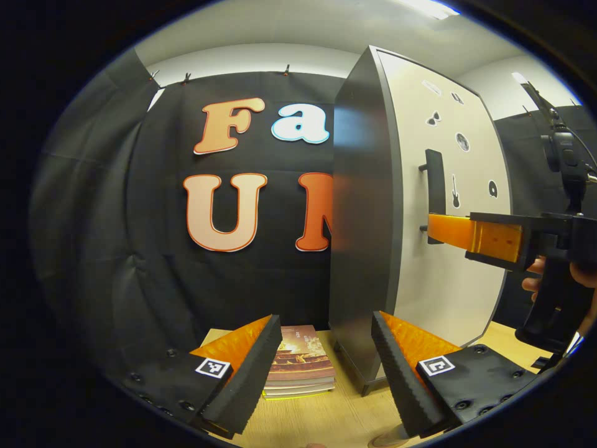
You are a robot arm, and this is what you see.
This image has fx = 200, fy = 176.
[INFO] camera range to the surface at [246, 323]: 69.0 centimetres
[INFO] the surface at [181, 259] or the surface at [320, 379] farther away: The surface at [181, 259]
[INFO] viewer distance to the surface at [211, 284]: 68.1 centimetres
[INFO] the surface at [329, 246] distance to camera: 69.1 centimetres
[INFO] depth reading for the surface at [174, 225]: 67.1 centimetres
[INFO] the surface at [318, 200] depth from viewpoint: 68.5 centimetres
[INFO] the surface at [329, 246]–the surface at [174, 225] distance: 59.9 centimetres
